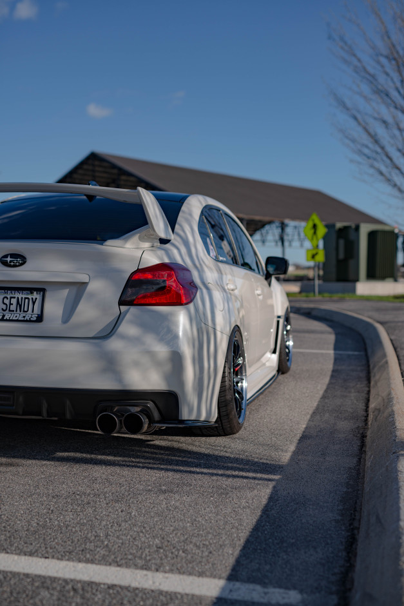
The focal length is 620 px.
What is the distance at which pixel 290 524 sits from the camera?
2.84 metres

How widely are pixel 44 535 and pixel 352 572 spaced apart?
1.29 metres

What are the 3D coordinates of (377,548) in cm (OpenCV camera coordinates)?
(66, 92, 232)

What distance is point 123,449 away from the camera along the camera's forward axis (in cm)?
405

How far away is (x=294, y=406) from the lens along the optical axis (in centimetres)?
538

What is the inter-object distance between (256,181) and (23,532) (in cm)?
4494

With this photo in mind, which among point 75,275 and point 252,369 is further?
point 252,369

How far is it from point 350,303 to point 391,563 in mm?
15756

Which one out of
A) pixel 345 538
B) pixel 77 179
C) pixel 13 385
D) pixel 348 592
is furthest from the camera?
pixel 77 179

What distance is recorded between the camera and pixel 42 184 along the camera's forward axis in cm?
395

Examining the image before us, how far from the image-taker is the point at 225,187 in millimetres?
39938

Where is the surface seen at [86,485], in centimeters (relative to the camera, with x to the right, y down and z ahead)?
(-62, 98, 335)

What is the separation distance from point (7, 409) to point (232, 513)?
139cm

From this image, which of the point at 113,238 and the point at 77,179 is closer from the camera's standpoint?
the point at 113,238

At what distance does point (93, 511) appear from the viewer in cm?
297

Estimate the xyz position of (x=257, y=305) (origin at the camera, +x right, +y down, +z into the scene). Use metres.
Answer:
(0.46, 0.02, 5.13)

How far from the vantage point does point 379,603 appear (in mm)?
1949

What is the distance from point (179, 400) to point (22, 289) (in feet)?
3.53

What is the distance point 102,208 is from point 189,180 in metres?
34.1

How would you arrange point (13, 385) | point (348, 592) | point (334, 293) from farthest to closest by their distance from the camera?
point (334, 293), point (13, 385), point (348, 592)

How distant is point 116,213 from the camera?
165 inches

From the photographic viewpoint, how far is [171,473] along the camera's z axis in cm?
357
